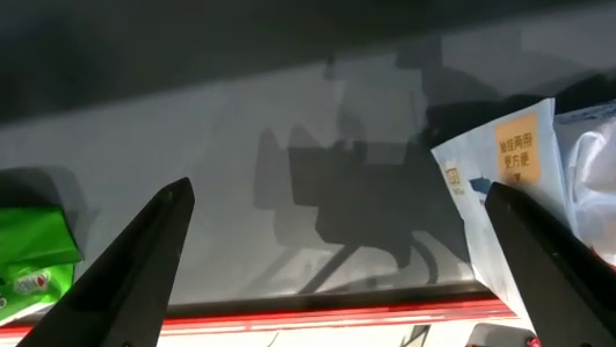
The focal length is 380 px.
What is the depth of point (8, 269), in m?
0.21
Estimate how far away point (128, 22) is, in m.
0.25
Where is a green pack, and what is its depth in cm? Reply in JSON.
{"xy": [1, 269], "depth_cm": 20.9}
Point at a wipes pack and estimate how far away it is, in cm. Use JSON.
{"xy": [599, 195], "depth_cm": 9.8}
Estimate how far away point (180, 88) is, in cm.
23.8
